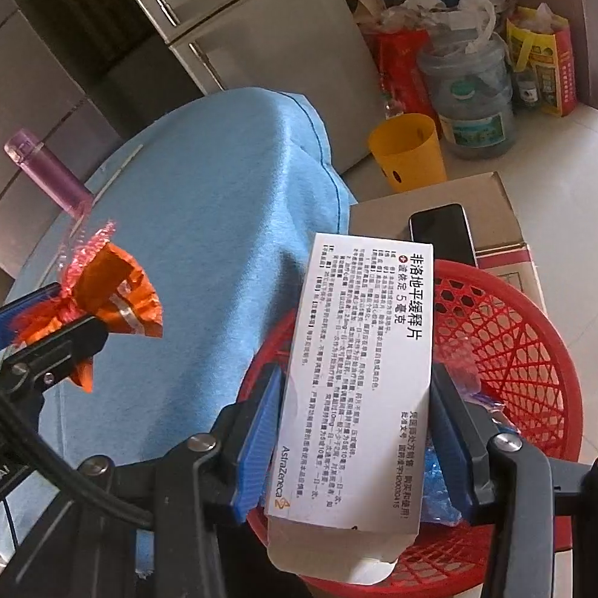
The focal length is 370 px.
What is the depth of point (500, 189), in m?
0.439
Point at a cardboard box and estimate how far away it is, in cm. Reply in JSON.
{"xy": [502, 249], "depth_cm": 39.3}
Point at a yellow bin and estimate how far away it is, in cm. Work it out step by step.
Location: (415, 129)
Opposite edges: (376, 160), (439, 144)
Apparent span = sqrt((439 - 376)**2 + (160 - 144)**2) = 65 px
Physical span ~ 16.5 cm
Distance = focal length * physical span / apparent span = 370 * 16.5 / 65 = 93.9 cm
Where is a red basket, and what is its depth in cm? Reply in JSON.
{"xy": [523, 361], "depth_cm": 24.0}
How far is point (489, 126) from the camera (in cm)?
95.2
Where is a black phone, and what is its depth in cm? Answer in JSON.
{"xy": [442, 227], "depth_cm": 43.2}
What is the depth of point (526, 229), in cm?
85.6
